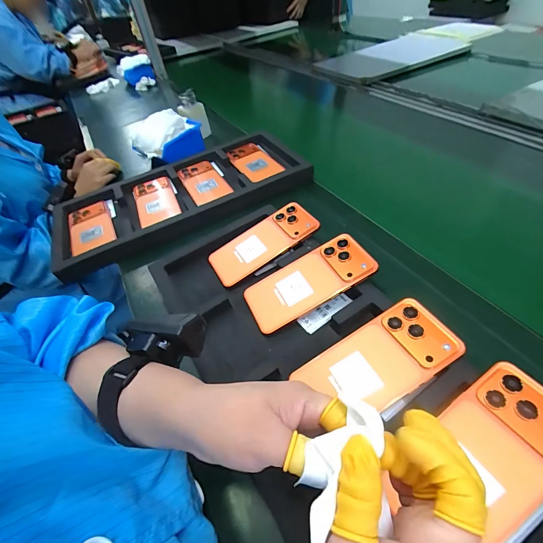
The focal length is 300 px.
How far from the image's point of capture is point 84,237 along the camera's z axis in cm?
53.7

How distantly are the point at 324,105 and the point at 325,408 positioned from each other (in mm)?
1207

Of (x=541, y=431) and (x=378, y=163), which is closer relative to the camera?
(x=541, y=431)

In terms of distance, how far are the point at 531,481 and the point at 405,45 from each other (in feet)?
4.842

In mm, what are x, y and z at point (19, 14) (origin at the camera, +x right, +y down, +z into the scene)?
(-1131, -1151, 1340)

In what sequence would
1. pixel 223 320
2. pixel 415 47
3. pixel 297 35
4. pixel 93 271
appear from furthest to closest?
1. pixel 297 35
2. pixel 415 47
3. pixel 93 271
4. pixel 223 320

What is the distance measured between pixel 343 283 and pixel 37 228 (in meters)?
0.627

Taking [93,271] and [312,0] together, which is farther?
[312,0]

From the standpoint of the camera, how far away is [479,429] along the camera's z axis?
0.820ft

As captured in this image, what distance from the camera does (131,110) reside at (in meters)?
1.044

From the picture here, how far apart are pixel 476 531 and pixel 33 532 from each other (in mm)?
206

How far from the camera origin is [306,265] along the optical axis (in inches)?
15.81

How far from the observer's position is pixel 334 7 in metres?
1.866

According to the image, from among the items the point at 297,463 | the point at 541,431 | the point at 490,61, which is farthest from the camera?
the point at 490,61

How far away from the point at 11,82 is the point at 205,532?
1.860 meters

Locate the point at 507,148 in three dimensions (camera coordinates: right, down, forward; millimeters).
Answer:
(515, -268, 653)

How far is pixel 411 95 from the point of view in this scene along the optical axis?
2.731ft

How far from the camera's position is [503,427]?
0.806ft

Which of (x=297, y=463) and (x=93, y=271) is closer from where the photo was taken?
(x=297, y=463)

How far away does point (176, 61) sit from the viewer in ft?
4.947

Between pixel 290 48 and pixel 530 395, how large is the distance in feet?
7.046

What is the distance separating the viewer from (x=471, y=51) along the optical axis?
42.98 inches

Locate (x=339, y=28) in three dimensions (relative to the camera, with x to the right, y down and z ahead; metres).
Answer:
(0.356, -1.265, 1.551)
